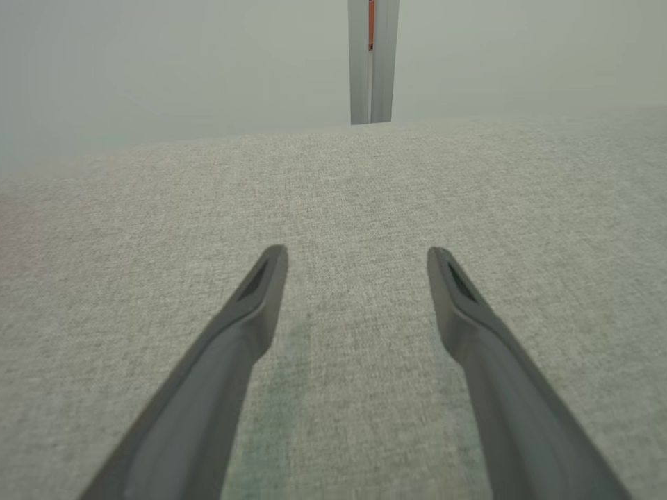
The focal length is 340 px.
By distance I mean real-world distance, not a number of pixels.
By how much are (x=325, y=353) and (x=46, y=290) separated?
12.4 centimetres

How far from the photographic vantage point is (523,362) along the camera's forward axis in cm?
6.5

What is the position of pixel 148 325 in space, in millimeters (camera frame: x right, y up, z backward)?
(-68, -28, -128)

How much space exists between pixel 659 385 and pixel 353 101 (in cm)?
57.1

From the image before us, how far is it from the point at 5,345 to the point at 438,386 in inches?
6.09

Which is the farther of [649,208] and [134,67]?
[134,67]

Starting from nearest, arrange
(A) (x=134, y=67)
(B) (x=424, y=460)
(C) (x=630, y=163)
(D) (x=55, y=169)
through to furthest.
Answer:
1. (B) (x=424, y=460)
2. (C) (x=630, y=163)
3. (D) (x=55, y=169)
4. (A) (x=134, y=67)

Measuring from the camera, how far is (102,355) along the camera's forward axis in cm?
11.9

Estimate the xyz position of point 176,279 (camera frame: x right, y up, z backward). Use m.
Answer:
(-0.066, -0.012, -0.145)

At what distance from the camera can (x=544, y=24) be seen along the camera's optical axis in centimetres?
53.7

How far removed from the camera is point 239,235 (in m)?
0.165

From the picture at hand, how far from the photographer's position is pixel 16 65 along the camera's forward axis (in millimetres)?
461

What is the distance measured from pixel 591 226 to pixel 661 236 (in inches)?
1.22

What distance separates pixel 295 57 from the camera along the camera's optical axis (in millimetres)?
520

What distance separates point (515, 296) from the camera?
0.419ft

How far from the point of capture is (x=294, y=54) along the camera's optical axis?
1.699ft

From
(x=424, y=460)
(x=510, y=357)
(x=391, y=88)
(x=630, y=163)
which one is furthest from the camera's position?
(x=391, y=88)

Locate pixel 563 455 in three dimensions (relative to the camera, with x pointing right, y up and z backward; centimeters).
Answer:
(3.5, -3.1, -5.0)

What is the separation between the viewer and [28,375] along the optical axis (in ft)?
0.377

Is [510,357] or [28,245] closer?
[510,357]

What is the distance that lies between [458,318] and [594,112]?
0.335m

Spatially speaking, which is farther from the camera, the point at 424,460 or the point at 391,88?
the point at 391,88

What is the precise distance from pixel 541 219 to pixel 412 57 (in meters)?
0.492
